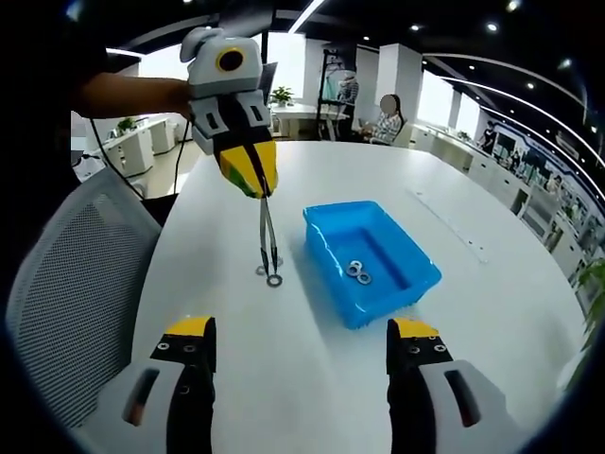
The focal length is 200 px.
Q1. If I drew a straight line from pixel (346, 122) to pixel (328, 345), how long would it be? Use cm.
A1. It comes to 246.1 centimetres.

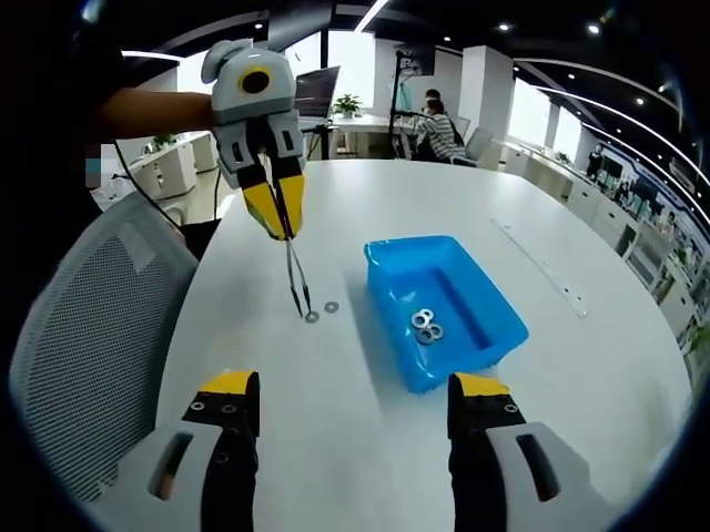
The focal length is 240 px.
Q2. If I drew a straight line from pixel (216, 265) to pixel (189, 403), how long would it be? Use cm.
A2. It comes to 21.0 centimetres.

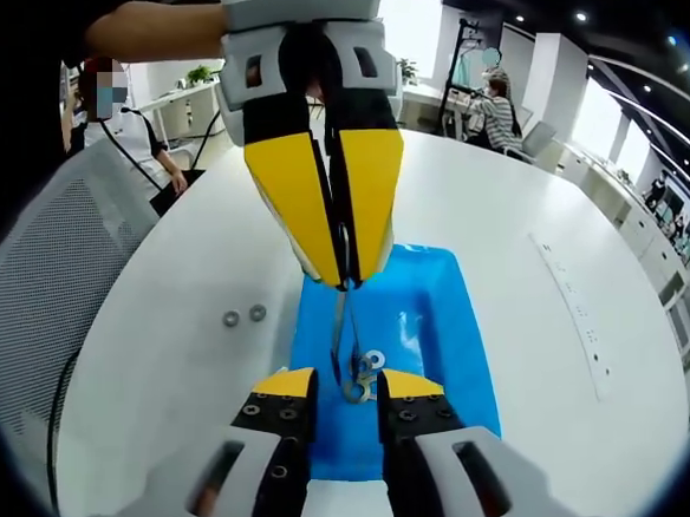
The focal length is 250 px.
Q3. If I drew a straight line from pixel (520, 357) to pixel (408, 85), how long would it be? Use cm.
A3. It comes to 298.3 centimetres.

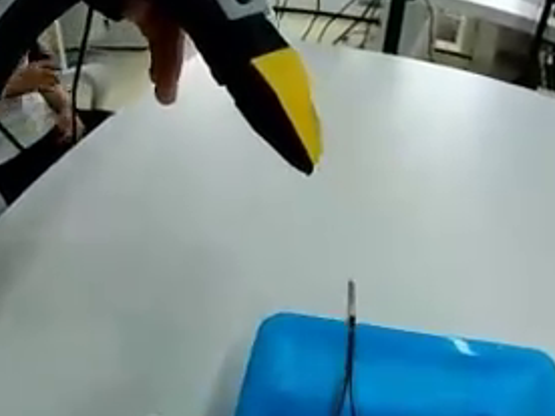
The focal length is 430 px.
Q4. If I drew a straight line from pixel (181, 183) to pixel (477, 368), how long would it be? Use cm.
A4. It comes to 24.7 centimetres.

